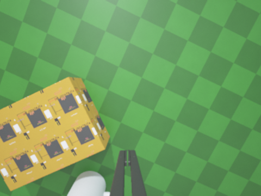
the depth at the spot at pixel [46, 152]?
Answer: 22.6 cm
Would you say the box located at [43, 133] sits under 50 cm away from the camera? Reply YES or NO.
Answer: YES
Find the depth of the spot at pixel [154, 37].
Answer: 26.2 cm
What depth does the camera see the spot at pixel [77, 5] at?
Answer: 25.6 cm
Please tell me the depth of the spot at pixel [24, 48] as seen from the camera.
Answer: 26.3 cm
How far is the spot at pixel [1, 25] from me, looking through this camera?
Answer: 25.9 cm
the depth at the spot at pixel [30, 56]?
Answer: 26.5 cm
